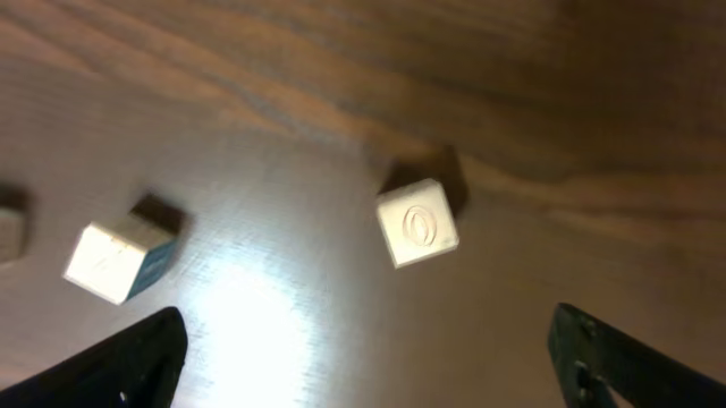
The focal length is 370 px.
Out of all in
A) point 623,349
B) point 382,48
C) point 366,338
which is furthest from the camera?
point 366,338

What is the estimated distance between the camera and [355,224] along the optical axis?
0.653 ft

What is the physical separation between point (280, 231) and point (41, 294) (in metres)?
0.145

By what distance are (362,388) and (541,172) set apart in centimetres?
15.7

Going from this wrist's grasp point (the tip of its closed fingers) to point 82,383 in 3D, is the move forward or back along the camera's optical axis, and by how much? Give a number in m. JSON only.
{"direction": "back", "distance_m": 0.033}

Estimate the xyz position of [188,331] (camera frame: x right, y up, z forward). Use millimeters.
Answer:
(-98, -74, 211)

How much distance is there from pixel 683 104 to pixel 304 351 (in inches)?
9.47

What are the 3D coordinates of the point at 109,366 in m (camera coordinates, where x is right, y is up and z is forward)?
(-0.047, -0.031, 0.068)

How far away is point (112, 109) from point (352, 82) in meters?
0.127

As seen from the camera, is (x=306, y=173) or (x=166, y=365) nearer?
(x=166, y=365)

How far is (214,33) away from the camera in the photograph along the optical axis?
18.6cm

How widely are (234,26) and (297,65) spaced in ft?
0.122

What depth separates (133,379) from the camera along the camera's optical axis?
0.249ft

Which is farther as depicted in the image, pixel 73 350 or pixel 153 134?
pixel 73 350

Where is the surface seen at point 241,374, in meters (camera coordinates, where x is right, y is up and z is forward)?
(-0.069, -0.101, 0.214)

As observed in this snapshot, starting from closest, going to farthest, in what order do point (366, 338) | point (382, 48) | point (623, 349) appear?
point (623, 349) → point (382, 48) → point (366, 338)

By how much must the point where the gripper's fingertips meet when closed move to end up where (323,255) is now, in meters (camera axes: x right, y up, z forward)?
(-0.019, 0.006, 0.107)

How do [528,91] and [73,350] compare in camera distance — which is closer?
[528,91]

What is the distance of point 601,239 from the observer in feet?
0.647

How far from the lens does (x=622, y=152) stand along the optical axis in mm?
190

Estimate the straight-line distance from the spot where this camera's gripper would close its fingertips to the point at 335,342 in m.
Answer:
0.124

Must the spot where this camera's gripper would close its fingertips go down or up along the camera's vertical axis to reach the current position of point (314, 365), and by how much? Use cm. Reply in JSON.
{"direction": "down", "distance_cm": 5.9}

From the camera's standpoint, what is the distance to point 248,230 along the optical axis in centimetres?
20.1

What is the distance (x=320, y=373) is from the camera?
8.36 inches

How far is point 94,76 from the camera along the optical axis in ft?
0.626

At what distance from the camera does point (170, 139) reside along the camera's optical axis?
19.5 cm

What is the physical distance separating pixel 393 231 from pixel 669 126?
0.509 feet
